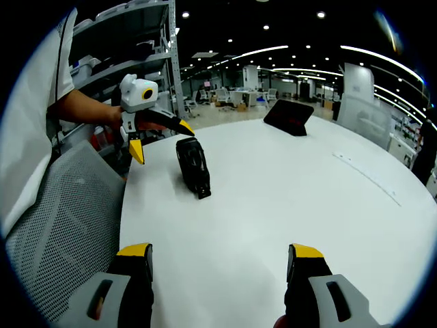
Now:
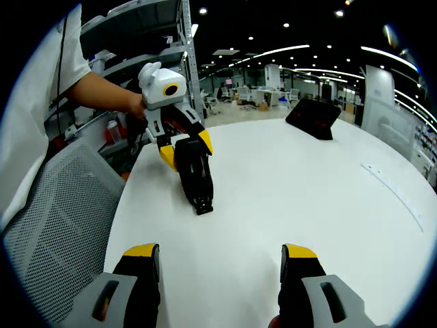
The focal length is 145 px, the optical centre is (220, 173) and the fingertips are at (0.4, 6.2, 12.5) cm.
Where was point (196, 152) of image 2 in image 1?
[195, 148]
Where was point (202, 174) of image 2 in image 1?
[201, 166]
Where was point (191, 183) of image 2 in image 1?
[193, 175]
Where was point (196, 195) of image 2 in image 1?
[196, 183]
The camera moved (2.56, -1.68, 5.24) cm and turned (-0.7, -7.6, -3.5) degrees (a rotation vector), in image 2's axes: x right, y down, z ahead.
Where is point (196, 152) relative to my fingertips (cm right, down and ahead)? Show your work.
Same point in image 1: (195, 148)
Lens distortion: small
With the camera's turn undone = (195, 148) rotated by (0.7, 7.6, 3.5) degrees = (216, 146)
Disparity in x = 216 - 196 = 20 px
Pixels from centre = 216 - 220 = -4 px
Depth = (focal length * move right - pixels from centre * move ahead) / disparity = (145 * 2.56 - (-4) * 5.24) / 20 = (371.2 - (-20.96)) / 20 = 392.16 / 20 = 19.6 cm
Right of the camera ~ -3.3 cm
Down from the camera ~ -3.0 cm
From the fingertips = (right, down, depth) - fingertips = (-3.3, -3.0, 19.6) - (0.4, 6.2, 12.5) = (-3.7, -9.2, 7.1) cm
Is that point where the fingertips would close? no
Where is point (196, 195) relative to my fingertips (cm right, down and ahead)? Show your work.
Same point in image 1: (196, 183)
Lens distortion: small
With the camera's turn undone = (196, 183) rotated by (0.7, 7.6, 3.5) degrees = (215, 180)
Disparity in x = 215 - 196 = 19 px
Pixels from centre = 215 - 220 = -5 px
Depth = (focal length * move right - pixels from centre * move ahead) / disparity = (145 * 2.56 - (-5) * 5.24) / 19 = (371.2 - (-26.2)) / 19 = 397.4 / 19 = 20.9 cm
Right of the camera = (x - centre x) * depth / focal length = (196 - 220) * 20.9 / 145 = -3.5 cm
Down from the camera = (y - centre y) * depth / focal length = (195 - 173) * 20.9 / 145 = 3.2 cm
From the fingertips = (right, down, depth) - fingertips = (-3.5, 3.2, 20.9) - (0.4, 6.2, 12.5) = (-3.9, -3.0, 8.4) cm
Is that point where the fingertips would close? no
